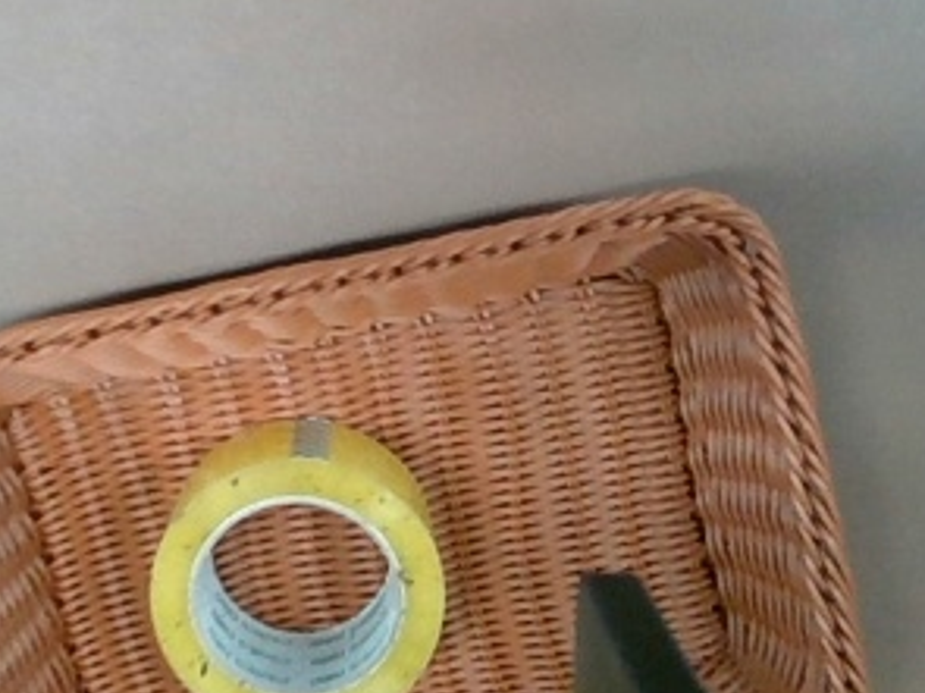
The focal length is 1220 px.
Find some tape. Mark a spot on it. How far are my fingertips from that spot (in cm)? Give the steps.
Where the fingertips would meet: pixel (222, 639), depth ≈ 16.4 cm
Tape: pixel (277, 682), depth ≈ 47.5 cm
Ahead = object depth - fingertip depth = 47.5 - 16.4 = 31.1 cm
Right of the fingertips ≈ 0.2 cm
Down from the fingertips ≈ 13.5 cm
Straight-line distance = √(ahead² + right² + down²) = √(31.1² + 0.2² + 13.5²) = 33.9 cm
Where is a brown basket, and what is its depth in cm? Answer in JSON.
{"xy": [584, 377], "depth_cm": 49.9}
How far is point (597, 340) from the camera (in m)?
0.497
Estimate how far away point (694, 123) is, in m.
0.492
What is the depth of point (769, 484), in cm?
46.0
